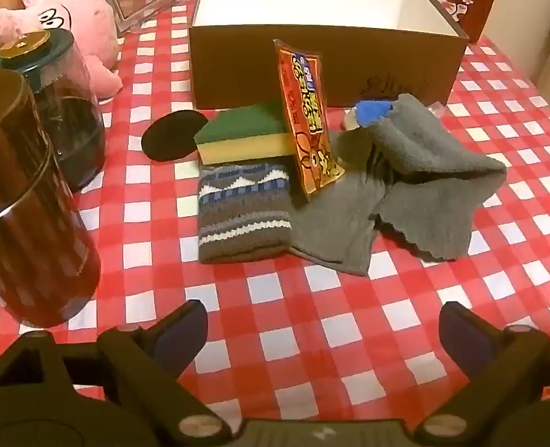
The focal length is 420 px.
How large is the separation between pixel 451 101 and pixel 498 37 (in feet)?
2.16

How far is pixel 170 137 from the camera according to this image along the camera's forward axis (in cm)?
47.4

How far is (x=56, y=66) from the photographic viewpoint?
32.9cm

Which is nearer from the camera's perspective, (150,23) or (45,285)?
(45,285)

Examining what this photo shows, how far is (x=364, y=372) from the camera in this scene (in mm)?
316

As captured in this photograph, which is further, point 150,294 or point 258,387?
point 150,294

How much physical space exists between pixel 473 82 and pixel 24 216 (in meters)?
0.63

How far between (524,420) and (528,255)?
406 mm

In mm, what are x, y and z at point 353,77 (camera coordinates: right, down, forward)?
(93, -180, 485)

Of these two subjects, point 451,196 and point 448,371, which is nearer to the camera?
point 448,371

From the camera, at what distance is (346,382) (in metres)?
0.31

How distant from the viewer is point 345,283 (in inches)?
14.61

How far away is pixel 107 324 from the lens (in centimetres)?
33.7

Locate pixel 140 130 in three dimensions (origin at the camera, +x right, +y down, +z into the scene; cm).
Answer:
(-16.6, -11.1, 48.7)

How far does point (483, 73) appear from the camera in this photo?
0.60m

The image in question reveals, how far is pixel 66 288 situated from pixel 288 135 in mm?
240

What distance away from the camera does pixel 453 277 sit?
0.38m

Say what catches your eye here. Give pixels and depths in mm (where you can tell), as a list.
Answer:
- pink plush (68,22)
- grey towel (425,173): 391 mm
- patterned knit sock (244,213): 375 mm
- open brown box (331,71): 478 mm
- green-and-yellow sponge (241,134): 390 mm
- black round coaster (167,134): 478 mm
